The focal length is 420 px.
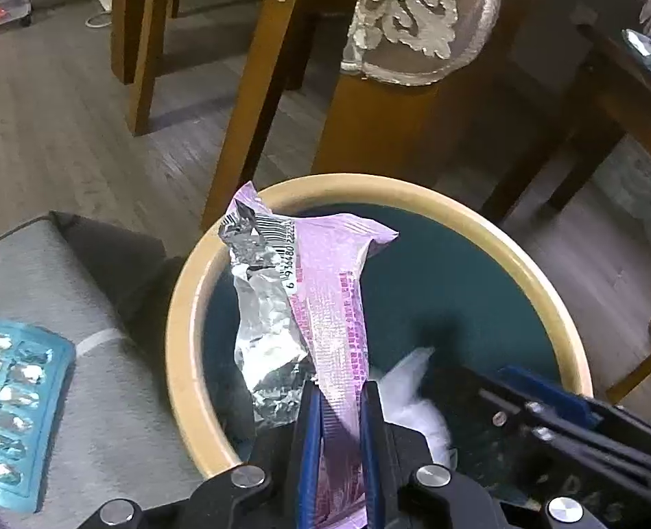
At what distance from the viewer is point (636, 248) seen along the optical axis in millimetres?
914

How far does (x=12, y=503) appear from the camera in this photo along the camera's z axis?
134 mm

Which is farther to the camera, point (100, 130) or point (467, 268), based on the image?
point (100, 130)

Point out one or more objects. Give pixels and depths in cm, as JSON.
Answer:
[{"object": "purple wrapper", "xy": [329, 286], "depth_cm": 12.3}, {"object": "bin", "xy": [545, 286], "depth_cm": 27.5}, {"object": "blue blister pack", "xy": [3, 413], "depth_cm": 15.6}, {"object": "grey mat", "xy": [127, 368], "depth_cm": 19.9}]

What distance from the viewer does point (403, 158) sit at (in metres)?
0.348

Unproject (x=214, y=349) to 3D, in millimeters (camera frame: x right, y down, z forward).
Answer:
(-57, 43, 207)

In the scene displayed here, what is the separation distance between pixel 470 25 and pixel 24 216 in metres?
0.617

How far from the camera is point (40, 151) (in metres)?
0.603

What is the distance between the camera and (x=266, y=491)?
0.070 meters

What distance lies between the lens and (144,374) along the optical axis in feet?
0.664

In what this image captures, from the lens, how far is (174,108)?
761mm

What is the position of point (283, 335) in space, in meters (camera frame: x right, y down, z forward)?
(-0.012, 0.020, 0.119)

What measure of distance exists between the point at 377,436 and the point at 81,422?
0.164 metres

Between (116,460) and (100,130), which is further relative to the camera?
(100,130)

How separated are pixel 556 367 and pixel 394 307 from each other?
157 mm

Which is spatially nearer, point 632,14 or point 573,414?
point 573,414

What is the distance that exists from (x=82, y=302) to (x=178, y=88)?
73.9cm

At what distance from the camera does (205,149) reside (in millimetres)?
697
